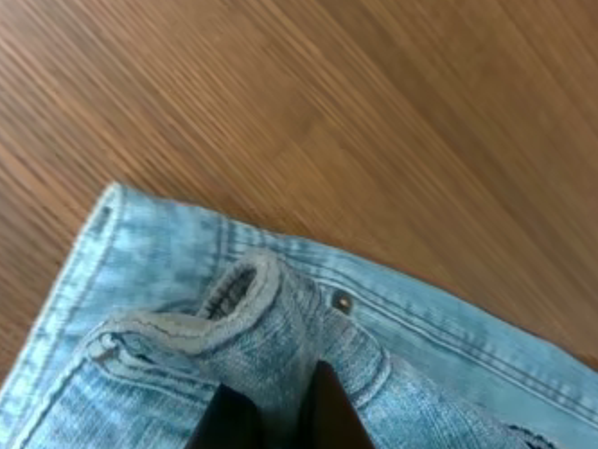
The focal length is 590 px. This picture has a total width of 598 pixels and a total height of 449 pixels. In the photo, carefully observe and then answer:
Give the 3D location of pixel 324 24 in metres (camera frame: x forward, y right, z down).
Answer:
(0.226, 0.010, -0.079)

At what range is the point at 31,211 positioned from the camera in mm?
188

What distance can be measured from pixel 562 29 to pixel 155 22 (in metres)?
0.198

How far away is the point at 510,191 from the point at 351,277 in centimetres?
9.4

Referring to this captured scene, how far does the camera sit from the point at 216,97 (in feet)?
0.691

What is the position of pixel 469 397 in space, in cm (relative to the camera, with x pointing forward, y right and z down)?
(26.5, 7.5, 7.6)

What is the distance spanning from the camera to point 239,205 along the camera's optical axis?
0.217 m

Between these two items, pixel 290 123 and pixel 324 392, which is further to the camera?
pixel 290 123

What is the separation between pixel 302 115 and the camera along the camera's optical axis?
0.740 ft

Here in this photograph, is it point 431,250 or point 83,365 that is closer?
point 83,365

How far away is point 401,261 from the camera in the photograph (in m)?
0.249

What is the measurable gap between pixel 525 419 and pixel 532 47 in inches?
6.88

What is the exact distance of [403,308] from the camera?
244 mm

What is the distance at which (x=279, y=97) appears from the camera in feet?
0.725

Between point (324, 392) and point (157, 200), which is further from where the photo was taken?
point (157, 200)

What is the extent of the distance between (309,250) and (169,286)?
0.056 metres

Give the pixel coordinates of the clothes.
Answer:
(252, 313)

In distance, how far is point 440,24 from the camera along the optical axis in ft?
0.818
